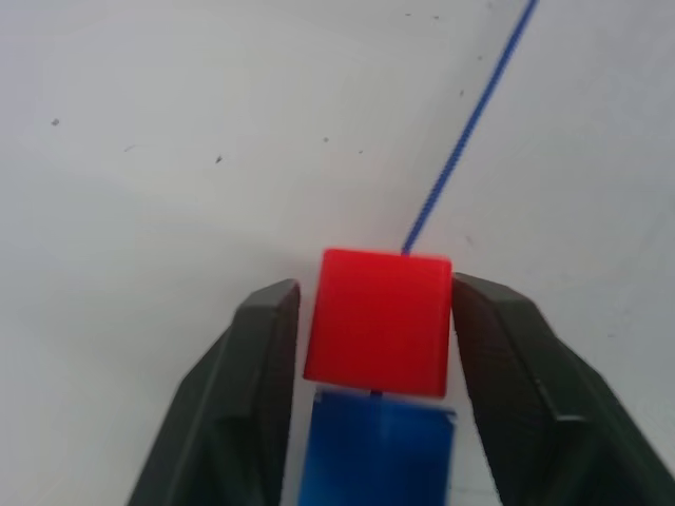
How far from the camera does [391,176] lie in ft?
0.382

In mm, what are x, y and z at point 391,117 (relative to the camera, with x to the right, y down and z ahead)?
(15, -39, 121)

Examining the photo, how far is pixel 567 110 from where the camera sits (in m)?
0.116

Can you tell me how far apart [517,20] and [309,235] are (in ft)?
0.293

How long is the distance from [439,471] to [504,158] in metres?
0.081

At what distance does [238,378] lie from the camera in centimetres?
6.3

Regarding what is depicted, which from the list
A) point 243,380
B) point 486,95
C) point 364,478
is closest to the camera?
point 243,380

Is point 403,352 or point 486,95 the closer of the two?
point 403,352

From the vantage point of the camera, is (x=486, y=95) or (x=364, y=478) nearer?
(x=364, y=478)

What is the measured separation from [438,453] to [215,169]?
0.097m

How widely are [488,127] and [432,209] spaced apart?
1.15 inches

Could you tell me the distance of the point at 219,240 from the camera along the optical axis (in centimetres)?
12.0

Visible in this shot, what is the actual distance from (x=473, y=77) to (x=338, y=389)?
95 millimetres

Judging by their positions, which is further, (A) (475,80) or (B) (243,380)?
(A) (475,80)

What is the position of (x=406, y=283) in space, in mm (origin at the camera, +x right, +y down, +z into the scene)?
(15, 7, 90)

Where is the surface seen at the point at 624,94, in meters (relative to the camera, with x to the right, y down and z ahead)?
(0.080, -0.044, 0.115)

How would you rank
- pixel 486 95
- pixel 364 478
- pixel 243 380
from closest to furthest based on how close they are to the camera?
1. pixel 243 380
2. pixel 364 478
3. pixel 486 95

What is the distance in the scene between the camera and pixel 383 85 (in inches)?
4.84

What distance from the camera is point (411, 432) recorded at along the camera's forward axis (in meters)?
0.089

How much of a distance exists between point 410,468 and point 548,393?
39mm

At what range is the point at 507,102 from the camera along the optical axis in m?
0.118

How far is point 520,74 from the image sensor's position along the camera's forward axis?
12.0cm

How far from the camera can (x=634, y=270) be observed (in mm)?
106
